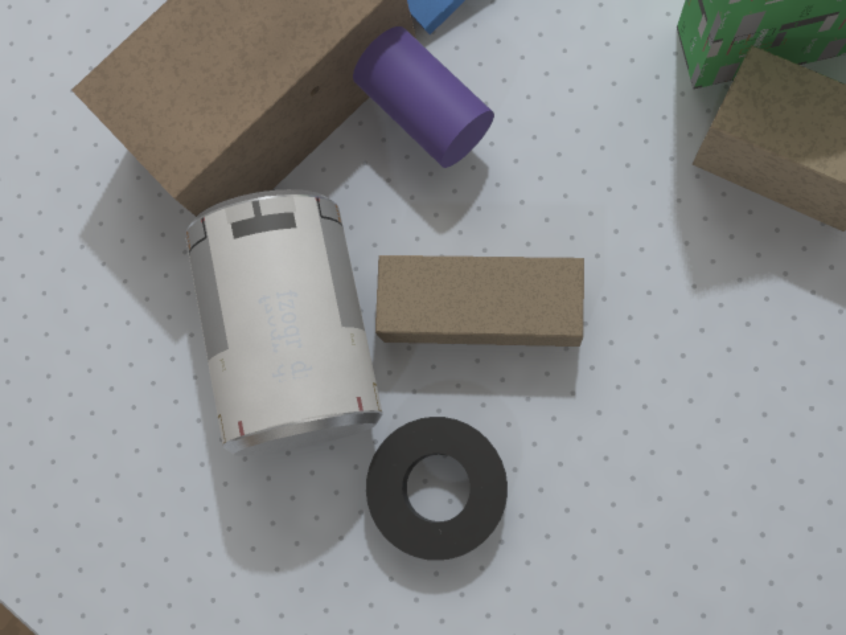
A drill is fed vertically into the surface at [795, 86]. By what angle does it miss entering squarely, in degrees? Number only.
0
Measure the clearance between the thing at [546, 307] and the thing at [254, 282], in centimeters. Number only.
0.4
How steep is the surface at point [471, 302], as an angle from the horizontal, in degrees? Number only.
0
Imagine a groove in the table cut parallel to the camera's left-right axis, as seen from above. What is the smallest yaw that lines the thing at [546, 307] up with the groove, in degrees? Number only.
2
